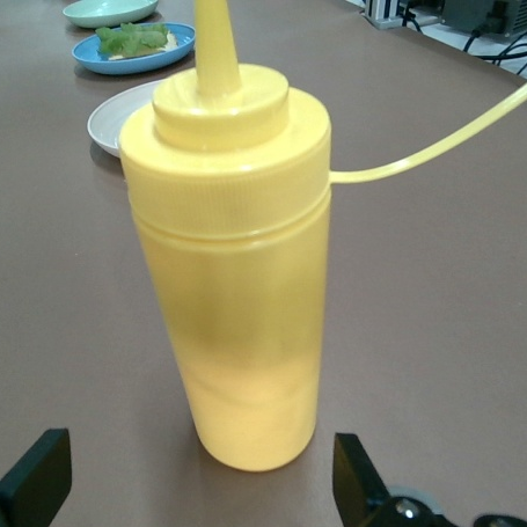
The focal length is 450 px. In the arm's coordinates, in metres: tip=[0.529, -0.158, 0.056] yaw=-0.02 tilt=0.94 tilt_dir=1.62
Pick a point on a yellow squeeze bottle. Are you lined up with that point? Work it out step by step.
Yellow squeeze bottle: at (231, 266)
Spot straight below the gripper: (225, 505)
Offset right in the image ≈ 0.017 m
Offset up in the image ≈ 0.013 m
Image right, in the arm's axes = (cos(yaw), sin(yaw)) = (cos(-0.02), sin(-0.02)) = (1.000, -0.020)
Image up, in the arm's axes = (-sin(yaw), cos(yaw)) = (0.020, 1.000)
Move = offset right × image right + offset up × image up = 0.017 × (1.000, -0.020) + 0.013 × (0.020, 1.000) = (0.017, 0.013) m
Goal = tip + move = (0.529, -0.158) + (0.017, 0.013) = (0.546, -0.145) m
Distance to move = √(0.017² + 0.013²) = 0.021 m
Lined up (within 0.02 m)? 0.021 ≥ 0.02, so no
